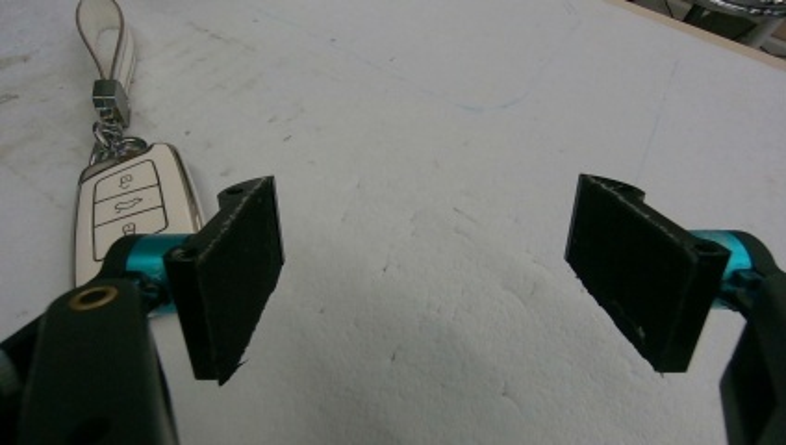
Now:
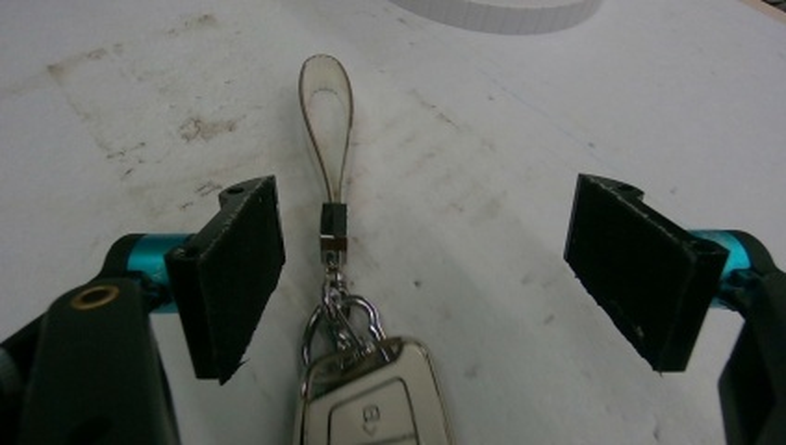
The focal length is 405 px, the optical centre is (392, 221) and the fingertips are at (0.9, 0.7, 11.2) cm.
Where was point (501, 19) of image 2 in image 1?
out of view
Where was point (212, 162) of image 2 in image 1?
[9, 82]
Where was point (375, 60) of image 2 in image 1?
[158, 6]
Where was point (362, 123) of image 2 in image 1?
[145, 46]
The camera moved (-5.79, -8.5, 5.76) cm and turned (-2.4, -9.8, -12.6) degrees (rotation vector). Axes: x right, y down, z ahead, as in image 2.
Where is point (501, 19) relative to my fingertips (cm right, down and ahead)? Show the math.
Same point in image 1: out of view, so can't triangulate
Depth by eye: about 21.2 cm
Right of the camera: about 5.8 cm
Down from the camera: about -10.7 cm
Offset = (right, down, depth) - fingertips = (5.8, -10.7, 21.2) - (0.9, 0.7, 11.2) = (4.9, -11.4, 10.0) cm
Between the fingers? no
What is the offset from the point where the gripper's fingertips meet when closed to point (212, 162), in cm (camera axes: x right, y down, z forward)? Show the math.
Same point in image 1: (9, 82)
Lens distortion: small
With the camera's turn undone = (9, 82) rotated by (2.4, 9.8, 12.6) degrees = (152, 16)
Disparity in y = 16 - 162 = -146 px
Pixels from centre = 16 - 221 = -205 px
Depth = (focal length * move down - pixels from centre * move ahead) / disparity = (405 * (-8.5) - (-205) * 5.76) / (-146) = (-3442.5 - (-1180.8)) / (-146) = -2261.7 / (-146) = 15.5 cm
Right of the camera = (x - centre x) * depth / focal length = (212 - 392) * 15.5 / 405 = -6.9 cm
Down from the camera = (y - centre y) * depth / focal length = (162 - 221) * 15.5 / 405 = -2.3 cm
Offset = (right, down, depth) - fingertips = (-6.9, -2.3, 15.5) - (0.9, 0.7, 11.2) = (-7.8, -3.0, 4.3) cm
Between the fingers? no
